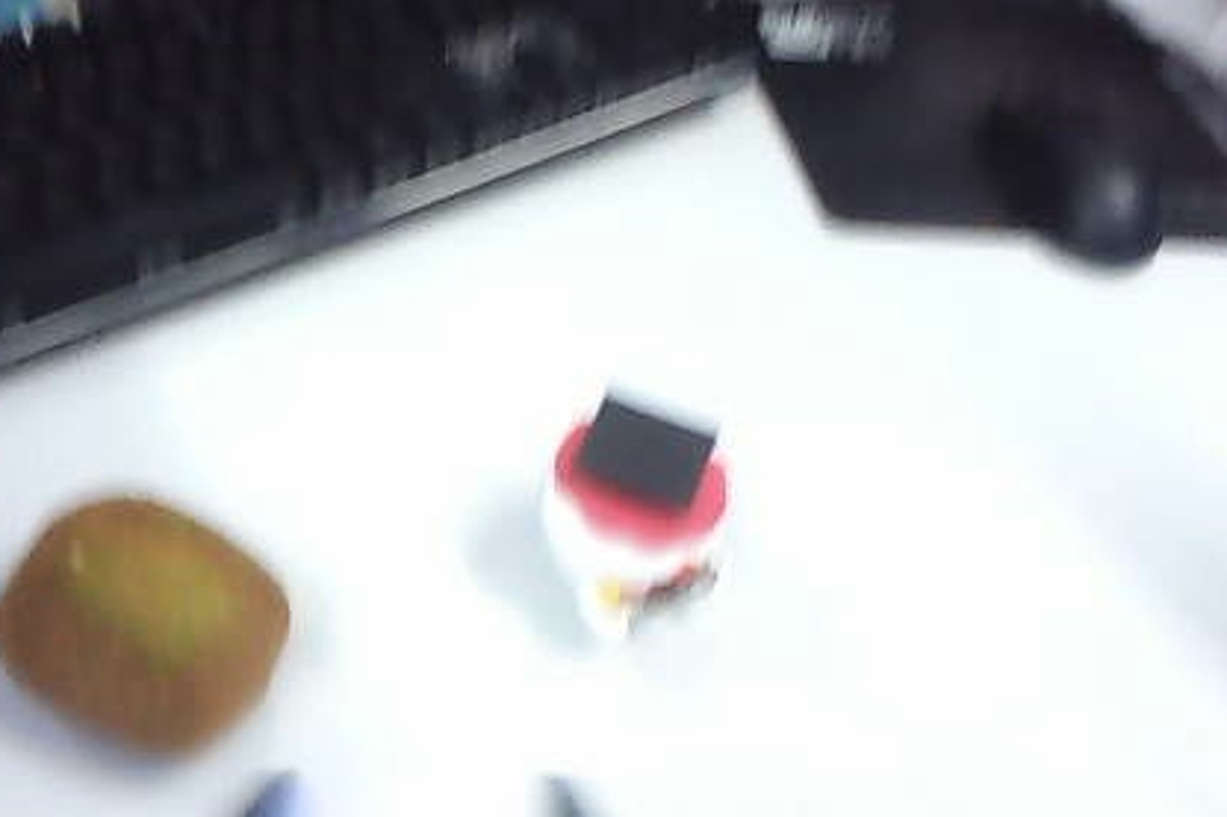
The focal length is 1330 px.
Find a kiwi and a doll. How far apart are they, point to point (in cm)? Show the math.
Kiwi: at (137, 620), depth ~ 31.8 cm
Doll: at (641, 505), depth ~ 36.8 cm
Offset in the image plane ~ 12.4 cm
Depth offset = 36.8 - 31.8 = 5.0 cm
Distance = sqrt(offset in the image plane**2 + depth offset**2) = sqrt(12.4**2 + 5.0**2) = 13.4 cm
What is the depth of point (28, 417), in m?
0.42
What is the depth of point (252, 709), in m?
0.36
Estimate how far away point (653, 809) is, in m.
0.35
